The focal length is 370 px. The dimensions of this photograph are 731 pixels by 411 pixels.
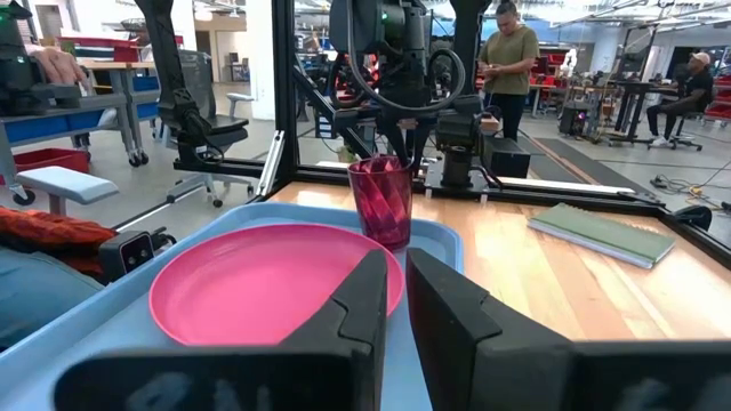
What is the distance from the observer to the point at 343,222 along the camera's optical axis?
0.594m

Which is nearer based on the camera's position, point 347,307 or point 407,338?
point 347,307

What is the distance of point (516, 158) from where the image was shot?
230.1 centimetres

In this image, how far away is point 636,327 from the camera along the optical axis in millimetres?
387

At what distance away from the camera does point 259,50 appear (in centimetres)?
446.0

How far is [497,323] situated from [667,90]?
5861 millimetres

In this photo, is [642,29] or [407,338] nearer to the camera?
[407,338]

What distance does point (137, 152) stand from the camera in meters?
3.378

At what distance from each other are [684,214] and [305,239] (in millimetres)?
662

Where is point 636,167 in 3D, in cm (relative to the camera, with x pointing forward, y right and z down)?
(386.7, 284.8, -40.7)

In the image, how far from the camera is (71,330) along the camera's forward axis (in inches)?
12.56

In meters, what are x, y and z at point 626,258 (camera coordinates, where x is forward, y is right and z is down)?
(0.518, 0.367, 0.074)

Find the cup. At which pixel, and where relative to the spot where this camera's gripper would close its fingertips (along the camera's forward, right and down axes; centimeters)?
(380, 200), offset (36.8, 1.0, -2.6)

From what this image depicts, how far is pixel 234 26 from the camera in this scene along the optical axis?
4989 millimetres

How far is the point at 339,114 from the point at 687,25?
6.057 metres

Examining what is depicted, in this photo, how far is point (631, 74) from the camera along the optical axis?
472.8 cm

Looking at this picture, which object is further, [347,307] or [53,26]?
[53,26]

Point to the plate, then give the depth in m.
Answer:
(268, 280), 0.429 m

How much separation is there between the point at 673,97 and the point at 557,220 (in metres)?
5.419
